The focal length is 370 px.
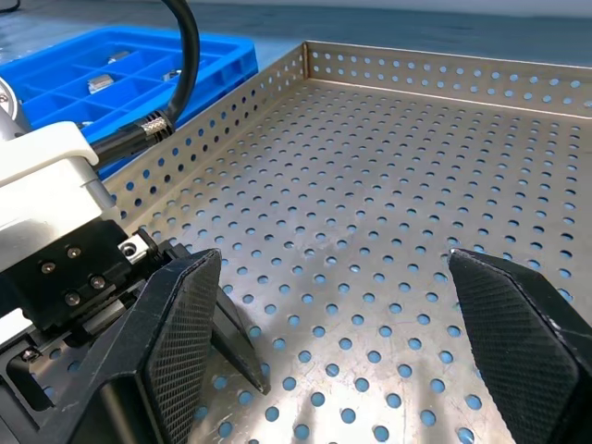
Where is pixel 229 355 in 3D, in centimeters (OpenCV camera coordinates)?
(-2.7, 5.9, 16.4)

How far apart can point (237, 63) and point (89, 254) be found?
0.820 feet

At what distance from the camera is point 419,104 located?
33.4cm

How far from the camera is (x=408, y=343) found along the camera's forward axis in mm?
176

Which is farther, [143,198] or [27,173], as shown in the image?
[143,198]

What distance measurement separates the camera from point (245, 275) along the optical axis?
0.216 meters

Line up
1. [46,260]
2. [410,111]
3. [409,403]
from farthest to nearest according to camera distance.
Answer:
[410,111], [409,403], [46,260]

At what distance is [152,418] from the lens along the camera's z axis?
6.1 cm

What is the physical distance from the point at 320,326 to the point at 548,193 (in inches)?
6.91

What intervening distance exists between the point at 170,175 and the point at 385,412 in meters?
0.218

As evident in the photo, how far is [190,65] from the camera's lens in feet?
0.428

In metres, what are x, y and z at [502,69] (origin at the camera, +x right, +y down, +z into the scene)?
(0.185, -0.135, 0.311)

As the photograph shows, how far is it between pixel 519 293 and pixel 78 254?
140mm

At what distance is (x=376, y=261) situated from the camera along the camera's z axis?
0.695 feet

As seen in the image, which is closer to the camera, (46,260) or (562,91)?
(46,260)

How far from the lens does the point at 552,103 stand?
1.000 feet

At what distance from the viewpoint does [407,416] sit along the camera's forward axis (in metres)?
0.154

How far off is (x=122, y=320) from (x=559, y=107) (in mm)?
370

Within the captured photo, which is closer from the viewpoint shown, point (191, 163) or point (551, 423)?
point (551, 423)

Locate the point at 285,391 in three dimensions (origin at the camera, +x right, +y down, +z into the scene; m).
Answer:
(-0.002, 0.077, 0.166)

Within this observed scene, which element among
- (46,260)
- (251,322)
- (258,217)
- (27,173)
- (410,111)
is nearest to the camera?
(27,173)

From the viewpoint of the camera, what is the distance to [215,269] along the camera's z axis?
3.95 inches
